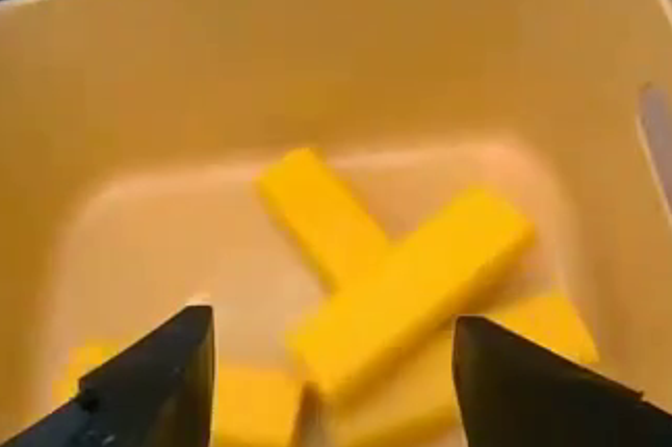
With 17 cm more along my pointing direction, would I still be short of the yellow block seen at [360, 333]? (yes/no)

No.

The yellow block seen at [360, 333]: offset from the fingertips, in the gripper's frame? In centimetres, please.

Right: 0.9 cm, then down: 3.7 cm, then forward: 7.1 cm.

